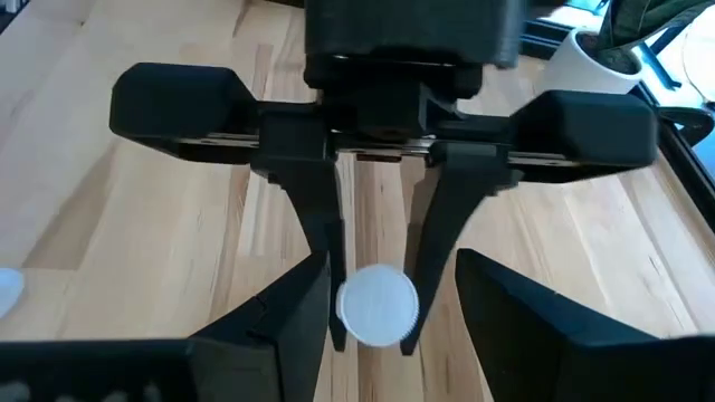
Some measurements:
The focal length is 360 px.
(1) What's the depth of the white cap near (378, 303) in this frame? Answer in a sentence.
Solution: The distance from the camera to the white cap near (378, 303) is 12.0 cm.
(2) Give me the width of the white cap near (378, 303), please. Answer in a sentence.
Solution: The width across the white cap near (378, 303) works out to 2.8 cm.
